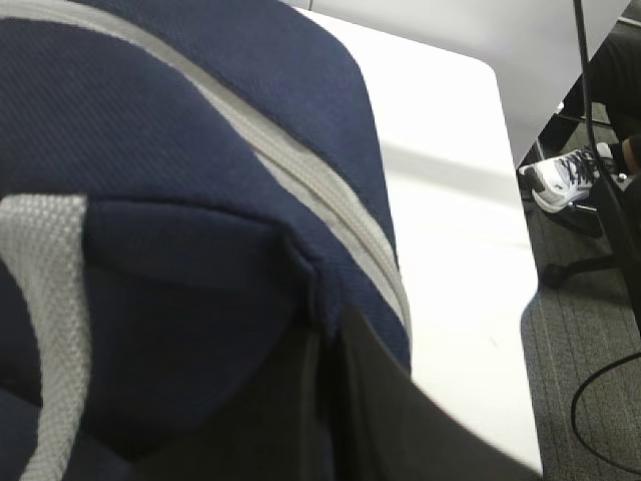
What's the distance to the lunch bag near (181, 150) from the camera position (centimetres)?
Approximately 9.9 centimetres.
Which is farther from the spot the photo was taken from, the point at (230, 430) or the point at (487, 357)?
The point at (487, 357).
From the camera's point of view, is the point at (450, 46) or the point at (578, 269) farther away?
The point at (578, 269).
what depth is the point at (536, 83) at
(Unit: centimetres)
Approximately 73.2 centimetres.
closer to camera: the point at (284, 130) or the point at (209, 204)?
The point at (209, 204).
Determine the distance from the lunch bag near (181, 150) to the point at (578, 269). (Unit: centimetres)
Approximately 144.7 centimetres.
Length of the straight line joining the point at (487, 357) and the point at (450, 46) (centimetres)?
Approximately 50.6 centimetres.
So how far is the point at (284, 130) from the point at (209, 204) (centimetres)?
Approximately 3.5 centimetres.
